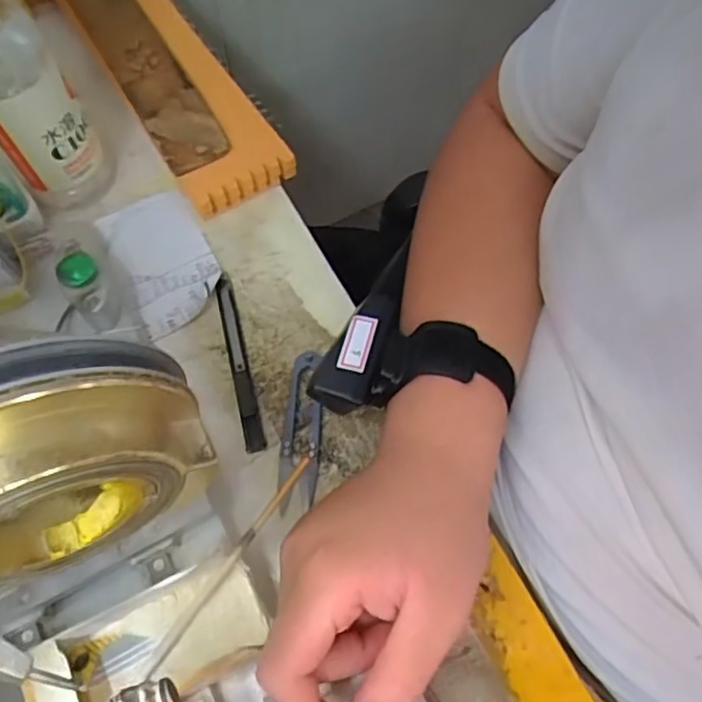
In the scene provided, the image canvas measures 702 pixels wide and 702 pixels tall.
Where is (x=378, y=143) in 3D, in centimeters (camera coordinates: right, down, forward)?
(4.1, -31.2, 94.4)

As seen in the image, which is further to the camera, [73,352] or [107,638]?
[107,638]

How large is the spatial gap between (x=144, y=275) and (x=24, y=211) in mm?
98

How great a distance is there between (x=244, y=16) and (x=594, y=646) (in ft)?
2.141

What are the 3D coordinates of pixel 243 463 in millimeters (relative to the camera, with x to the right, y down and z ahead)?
(-65, 67, 377)

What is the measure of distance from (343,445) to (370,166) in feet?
2.247

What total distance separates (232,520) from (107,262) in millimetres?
197

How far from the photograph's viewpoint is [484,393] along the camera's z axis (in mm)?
333

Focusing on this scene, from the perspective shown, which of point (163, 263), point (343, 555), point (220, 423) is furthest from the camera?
point (163, 263)

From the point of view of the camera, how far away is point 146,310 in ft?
1.386

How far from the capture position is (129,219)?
44.9cm

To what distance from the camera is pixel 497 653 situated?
0.331 metres

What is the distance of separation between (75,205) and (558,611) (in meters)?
0.414

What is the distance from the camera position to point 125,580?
329mm

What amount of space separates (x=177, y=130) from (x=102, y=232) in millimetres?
89

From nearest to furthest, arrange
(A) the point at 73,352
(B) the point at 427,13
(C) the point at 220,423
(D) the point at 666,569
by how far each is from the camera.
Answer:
(A) the point at 73,352, (D) the point at 666,569, (C) the point at 220,423, (B) the point at 427,13

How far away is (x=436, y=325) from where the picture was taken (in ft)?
1.140

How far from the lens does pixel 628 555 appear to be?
32.3 centimetres

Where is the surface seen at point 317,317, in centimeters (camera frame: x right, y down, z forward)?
(-2.2, -2.2, 41.9)

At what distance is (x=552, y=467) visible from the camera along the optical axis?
0.350 m

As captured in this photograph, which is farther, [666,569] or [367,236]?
[367,236]

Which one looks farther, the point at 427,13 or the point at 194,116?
the point at 427,13

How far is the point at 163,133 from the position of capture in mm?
444
